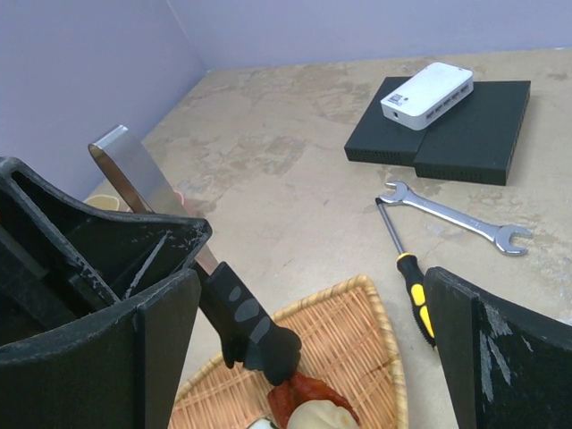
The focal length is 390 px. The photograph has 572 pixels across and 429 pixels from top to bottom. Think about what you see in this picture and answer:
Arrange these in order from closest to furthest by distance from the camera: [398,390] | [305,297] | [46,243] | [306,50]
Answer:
[46,243] < [398,390] < [305,297] < [306,50]

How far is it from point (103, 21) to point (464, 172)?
0.70 meters

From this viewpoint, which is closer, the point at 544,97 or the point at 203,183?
the point at 544,97

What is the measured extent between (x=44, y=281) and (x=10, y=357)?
11.0cm

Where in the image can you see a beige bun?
(329, 418)

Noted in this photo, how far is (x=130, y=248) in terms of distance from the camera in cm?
20.2

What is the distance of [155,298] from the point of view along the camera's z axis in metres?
0.11

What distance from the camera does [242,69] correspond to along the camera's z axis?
85.4 centimetres

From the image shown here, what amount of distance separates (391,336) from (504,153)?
0.785 feet

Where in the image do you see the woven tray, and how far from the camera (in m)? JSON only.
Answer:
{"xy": [351, 321], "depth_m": 0.343}

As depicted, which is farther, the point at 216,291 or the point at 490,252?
the point at 490,252

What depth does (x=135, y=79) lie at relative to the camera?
0.80 meters

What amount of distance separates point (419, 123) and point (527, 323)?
42.0cm

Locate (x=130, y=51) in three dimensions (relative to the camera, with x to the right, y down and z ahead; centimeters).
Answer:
(-30.5, -32.0, 78.8)

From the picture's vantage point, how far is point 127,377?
9.5 cm

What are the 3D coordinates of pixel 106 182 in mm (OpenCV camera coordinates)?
(-332, -59, 749)

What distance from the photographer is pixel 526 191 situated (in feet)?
1.26

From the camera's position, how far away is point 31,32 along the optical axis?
0.66 metres

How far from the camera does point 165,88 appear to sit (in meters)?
0.86
